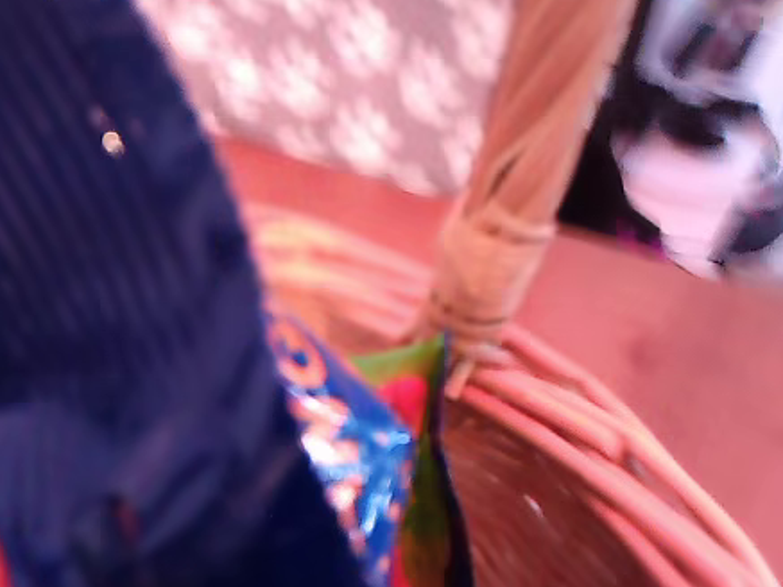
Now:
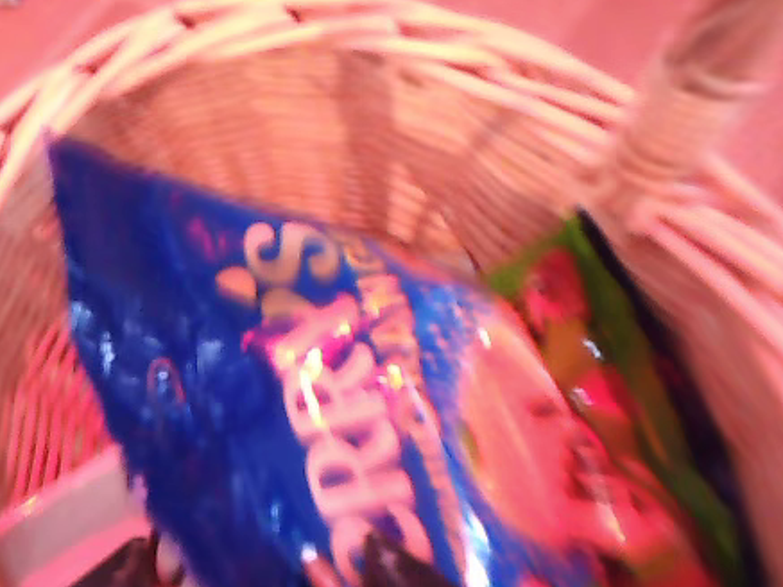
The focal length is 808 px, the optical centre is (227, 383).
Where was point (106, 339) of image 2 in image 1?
moved
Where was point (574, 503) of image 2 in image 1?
out of view
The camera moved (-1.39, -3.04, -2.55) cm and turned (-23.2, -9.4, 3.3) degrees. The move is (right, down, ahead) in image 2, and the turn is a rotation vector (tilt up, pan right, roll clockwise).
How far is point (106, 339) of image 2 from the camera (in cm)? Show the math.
Match in image 1: it moved, so can't triangulate
Estimated depth ≈ 13.3 cm
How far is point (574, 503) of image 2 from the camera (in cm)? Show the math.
Match in image 1: out of view, so can't triangulate
Estimated depth ≈ 15.4 cm
